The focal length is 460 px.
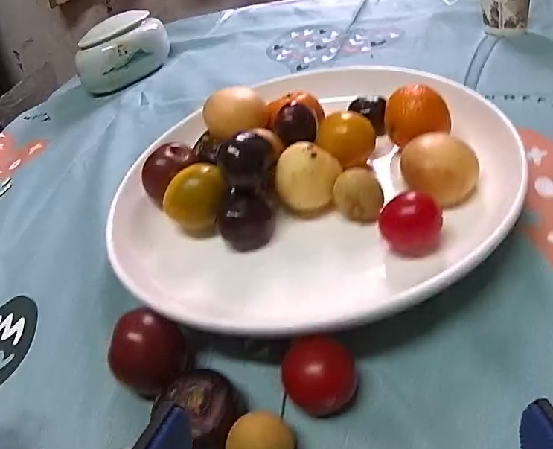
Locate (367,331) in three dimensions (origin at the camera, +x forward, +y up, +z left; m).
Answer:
(0.208, -0.050, -0.042)

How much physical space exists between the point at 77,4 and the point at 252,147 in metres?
1.429

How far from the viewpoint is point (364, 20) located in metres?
0.560

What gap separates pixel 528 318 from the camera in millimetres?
188

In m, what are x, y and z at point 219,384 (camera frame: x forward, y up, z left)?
(0.187, -0.067, 0.026)

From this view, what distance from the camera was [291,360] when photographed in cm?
17.9

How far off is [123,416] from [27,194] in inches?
12.16

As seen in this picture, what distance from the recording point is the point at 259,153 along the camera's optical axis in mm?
250

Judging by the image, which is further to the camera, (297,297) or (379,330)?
(297,297)

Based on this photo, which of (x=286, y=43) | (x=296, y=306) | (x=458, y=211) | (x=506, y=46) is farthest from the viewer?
(x=286, y=43)

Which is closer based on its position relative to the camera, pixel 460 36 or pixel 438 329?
pixel 438 329

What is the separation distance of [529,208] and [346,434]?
170 mm

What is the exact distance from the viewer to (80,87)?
2.088 ft

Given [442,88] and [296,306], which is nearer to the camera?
[296,306]

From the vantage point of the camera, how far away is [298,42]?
0.551 m

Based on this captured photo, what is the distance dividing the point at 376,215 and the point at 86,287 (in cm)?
19.1

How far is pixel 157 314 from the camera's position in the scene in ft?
0.683

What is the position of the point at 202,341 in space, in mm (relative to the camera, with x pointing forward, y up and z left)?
(229, -59, 40)

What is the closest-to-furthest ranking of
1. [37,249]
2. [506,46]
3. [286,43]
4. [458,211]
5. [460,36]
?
[458,211] → [37,249] → [506,46] → [460,36] → [286,43]

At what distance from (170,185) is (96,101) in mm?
381

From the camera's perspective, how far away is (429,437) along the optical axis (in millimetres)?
160

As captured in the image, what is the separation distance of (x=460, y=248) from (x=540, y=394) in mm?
86

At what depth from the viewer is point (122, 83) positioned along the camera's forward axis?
1.896 feet
